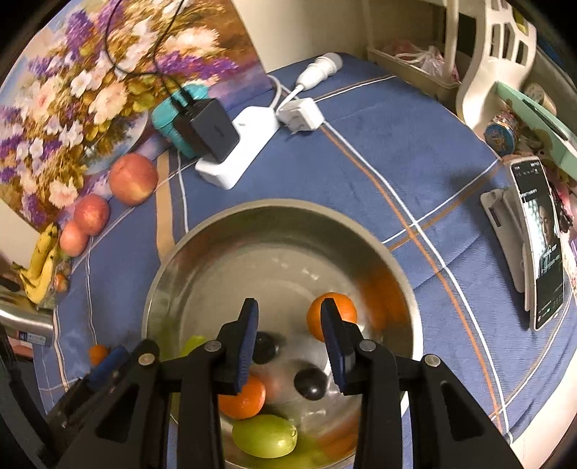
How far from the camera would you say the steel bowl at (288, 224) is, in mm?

184 mm

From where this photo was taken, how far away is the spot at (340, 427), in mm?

128 mm

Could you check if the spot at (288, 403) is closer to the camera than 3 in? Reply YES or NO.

NO

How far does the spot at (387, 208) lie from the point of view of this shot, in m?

0.185 m

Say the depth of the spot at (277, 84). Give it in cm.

28.5 cm

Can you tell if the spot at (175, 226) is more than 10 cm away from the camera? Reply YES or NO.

YES

